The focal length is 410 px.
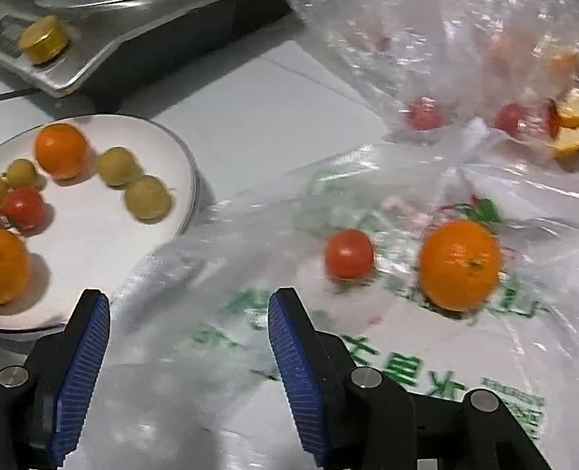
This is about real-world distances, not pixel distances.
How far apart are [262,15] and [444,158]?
295 mm

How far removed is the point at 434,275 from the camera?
190 millimetres

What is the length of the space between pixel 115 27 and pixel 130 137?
91 mm

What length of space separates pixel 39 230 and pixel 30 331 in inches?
3.69

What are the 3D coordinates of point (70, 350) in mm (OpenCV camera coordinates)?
(-48, 28, 81)

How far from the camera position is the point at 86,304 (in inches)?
3.94

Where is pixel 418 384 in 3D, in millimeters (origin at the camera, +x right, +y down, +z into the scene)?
(64, 71, 184)

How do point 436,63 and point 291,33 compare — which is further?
point 291,33

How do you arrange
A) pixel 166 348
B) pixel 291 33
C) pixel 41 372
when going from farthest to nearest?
pixel 291 33 > pixel 166 348 > pixel 41 372

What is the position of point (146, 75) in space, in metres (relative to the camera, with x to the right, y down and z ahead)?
(-0.122, -0.140, 0.327)

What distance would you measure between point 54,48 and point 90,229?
0.466ft

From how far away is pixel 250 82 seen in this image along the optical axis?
1.156ft

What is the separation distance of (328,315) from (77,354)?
0.142m

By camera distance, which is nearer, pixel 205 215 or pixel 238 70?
pixel 205 215

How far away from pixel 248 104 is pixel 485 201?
8.14 inches

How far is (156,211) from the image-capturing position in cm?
22.4

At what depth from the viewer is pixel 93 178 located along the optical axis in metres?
0.255

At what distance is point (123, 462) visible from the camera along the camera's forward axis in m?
0.149

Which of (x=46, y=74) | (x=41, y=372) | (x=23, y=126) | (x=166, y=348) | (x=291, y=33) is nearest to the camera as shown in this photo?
(x=41, y=372)

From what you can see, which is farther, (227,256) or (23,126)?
(23,126)

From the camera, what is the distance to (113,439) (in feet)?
0.510

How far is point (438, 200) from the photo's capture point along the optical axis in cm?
22.0

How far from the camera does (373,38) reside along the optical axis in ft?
1.009
